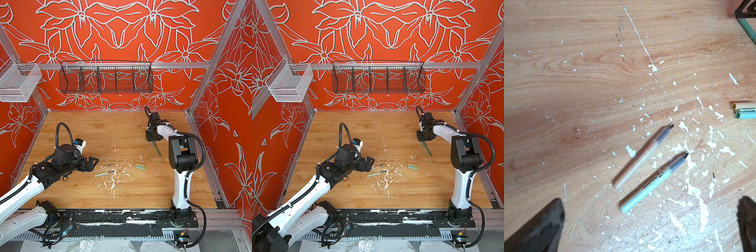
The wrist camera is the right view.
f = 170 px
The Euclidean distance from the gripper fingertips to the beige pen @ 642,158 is 16 centimetres.
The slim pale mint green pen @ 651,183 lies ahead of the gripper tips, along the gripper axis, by 11 centimetres.
